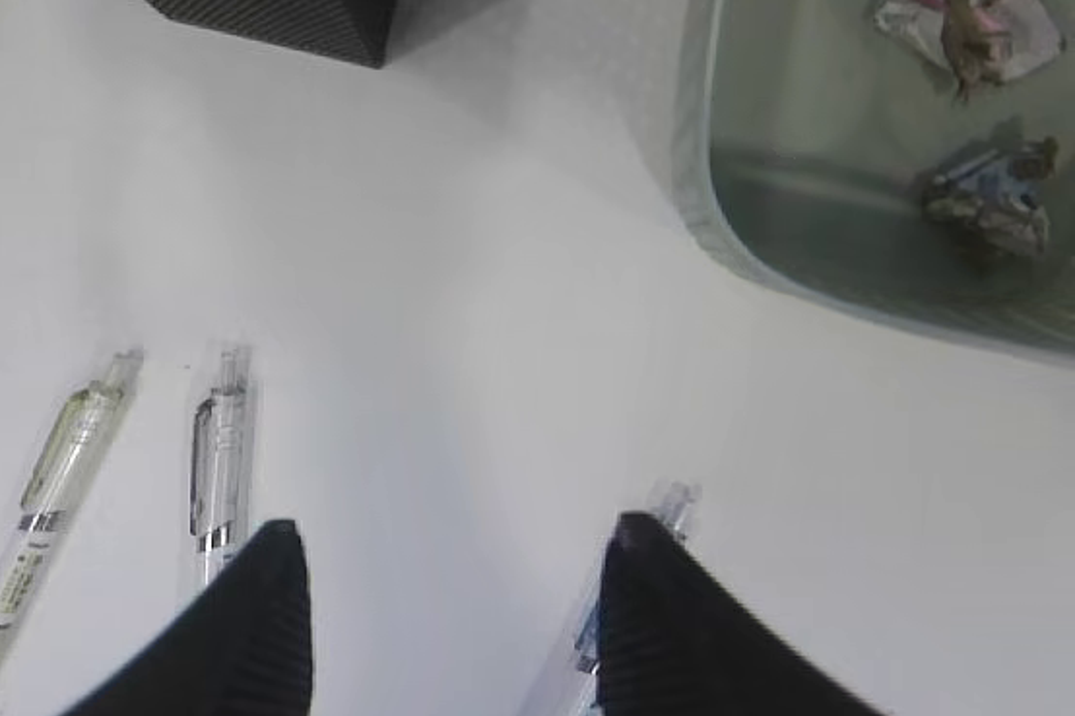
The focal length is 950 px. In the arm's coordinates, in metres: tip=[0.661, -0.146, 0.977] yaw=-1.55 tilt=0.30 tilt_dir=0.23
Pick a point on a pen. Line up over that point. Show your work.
Pen: pixel (218, 437)
Spot straight below the gripper: (473, 343)
Gap right in the picture ~ -0.081 m
Gap up in the picture ~ -0.028 m
Picture right, in the arm's axes = (cos(yaw), sin(yaw)) = (cos(-1.55), sin(-1.55)) = (0.021, -1.000)
Picture up, in the arm's axes = (-sin(yaw), cos(yaw)) = (1.000, 0.021)
Move = gap right * picture right + gap up * picture up = -0.081 * (0.021, -1.000) + (-0.028) * (1.000, 0.021) = (-0.030, 0.080) m
New position = tip + move = (0.661, -0.146) + (-0.030, 0.080) = (0.631, -0.066) m
Length of the move = sqrt((-0.030)**2 + 0.080**2) = 0.085 m
Lined up already (within 0.02 m)? 0.085 >= 0.02, so no
